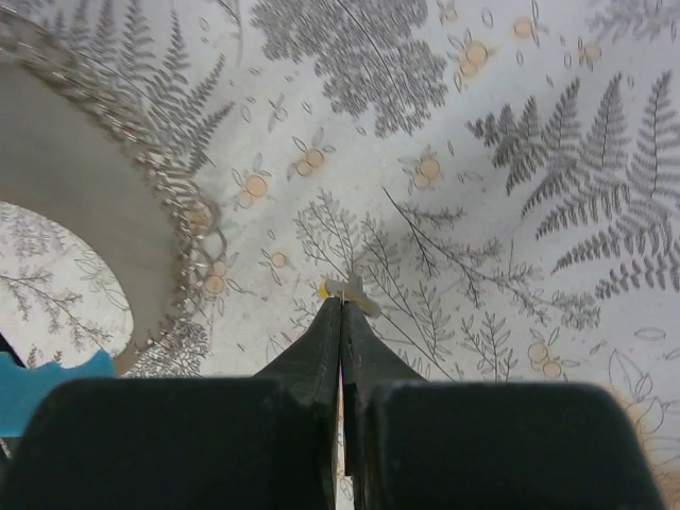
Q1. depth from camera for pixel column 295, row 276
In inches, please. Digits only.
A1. 8.9

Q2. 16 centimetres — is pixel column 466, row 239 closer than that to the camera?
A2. No.

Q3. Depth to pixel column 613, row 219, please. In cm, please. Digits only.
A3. 19.1

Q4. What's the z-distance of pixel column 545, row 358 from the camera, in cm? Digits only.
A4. 19.9

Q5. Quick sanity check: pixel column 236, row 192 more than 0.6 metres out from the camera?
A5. No.

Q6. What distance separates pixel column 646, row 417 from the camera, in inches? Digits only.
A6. 7.5

